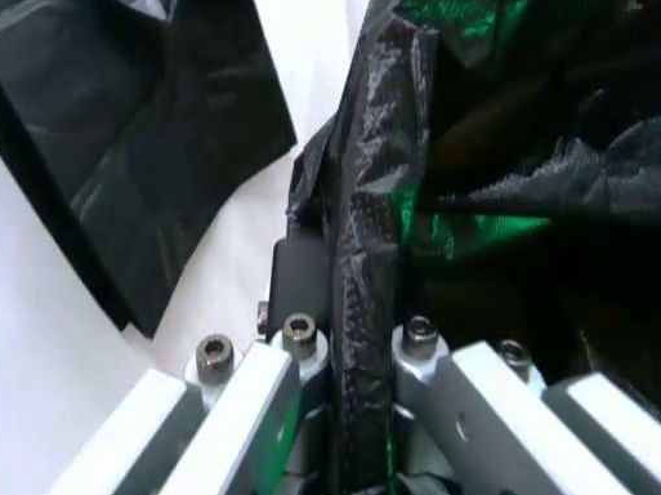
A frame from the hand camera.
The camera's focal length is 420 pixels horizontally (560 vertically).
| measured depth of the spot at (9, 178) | 14 inches |
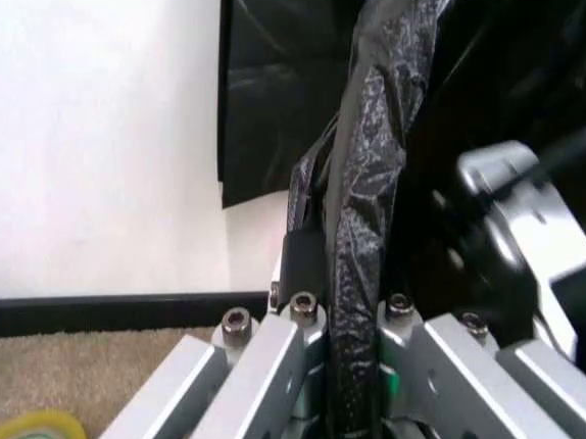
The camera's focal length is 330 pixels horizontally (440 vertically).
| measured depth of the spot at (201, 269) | 21 inches |
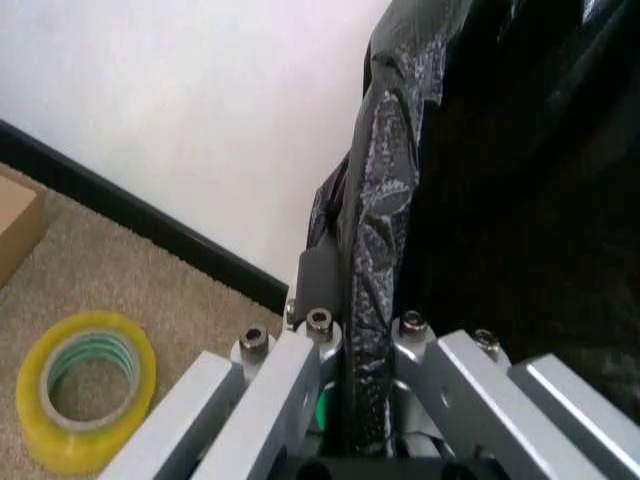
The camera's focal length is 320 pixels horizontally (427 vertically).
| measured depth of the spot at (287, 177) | 17 inches |
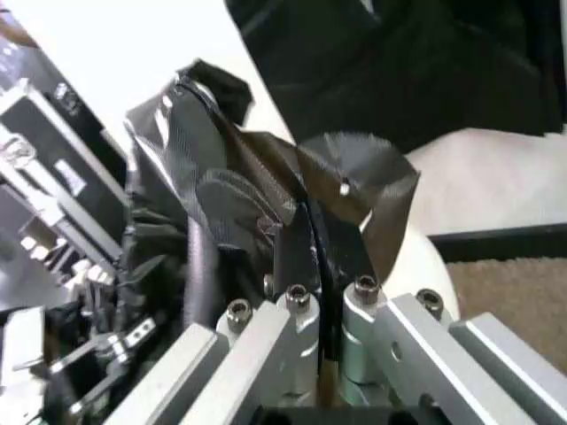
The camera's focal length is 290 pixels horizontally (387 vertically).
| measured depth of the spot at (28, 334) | 10 inches |
